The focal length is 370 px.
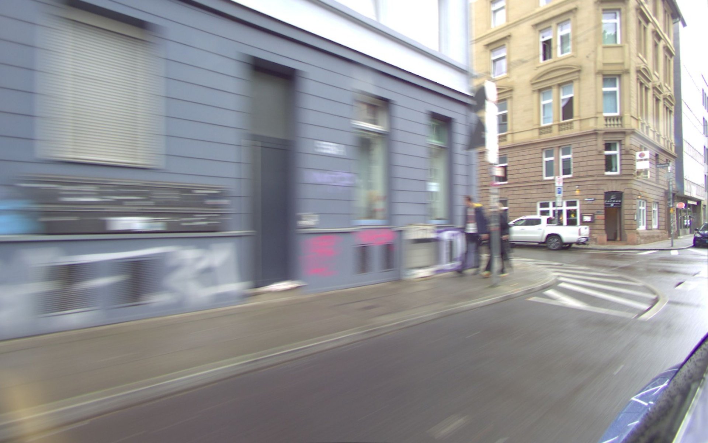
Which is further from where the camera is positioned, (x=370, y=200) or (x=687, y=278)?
(x=687, y=278)

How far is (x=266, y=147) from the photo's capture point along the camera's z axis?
6453mm

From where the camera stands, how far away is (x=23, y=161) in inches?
163

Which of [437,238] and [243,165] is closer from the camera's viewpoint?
[243,165]

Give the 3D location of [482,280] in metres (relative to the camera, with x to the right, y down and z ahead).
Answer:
(2.99, 1.36, 8.22)

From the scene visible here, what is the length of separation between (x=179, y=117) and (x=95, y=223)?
176cm

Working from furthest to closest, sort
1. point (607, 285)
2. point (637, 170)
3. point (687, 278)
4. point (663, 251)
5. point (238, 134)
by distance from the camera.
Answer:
1. point (637, 170)
2. point (663, 251)
3. point (687, 278)
4. point (607, 285)
5. point (238, 134)

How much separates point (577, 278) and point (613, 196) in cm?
1554

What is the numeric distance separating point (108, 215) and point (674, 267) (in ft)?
50.5

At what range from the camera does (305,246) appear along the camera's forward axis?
6.55 metres

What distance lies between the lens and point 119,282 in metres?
5.05

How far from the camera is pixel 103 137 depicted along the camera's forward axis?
4.86 metres

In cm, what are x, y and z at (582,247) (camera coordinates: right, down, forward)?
(1284, 159, 2019)

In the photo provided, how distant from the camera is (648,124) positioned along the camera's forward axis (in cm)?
2298

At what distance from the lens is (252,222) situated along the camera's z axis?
6138mm

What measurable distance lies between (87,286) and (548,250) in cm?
1934

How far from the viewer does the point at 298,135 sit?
668 centimetres

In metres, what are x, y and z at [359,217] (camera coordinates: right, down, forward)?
(0.23, 0.02, 8.31)

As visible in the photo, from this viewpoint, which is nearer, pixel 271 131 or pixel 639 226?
pixel 271 131

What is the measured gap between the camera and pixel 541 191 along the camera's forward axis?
23976mm

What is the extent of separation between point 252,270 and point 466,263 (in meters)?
5.20

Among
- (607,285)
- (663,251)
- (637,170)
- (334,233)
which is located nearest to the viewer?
(334,233)

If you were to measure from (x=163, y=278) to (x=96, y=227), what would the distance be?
104cm
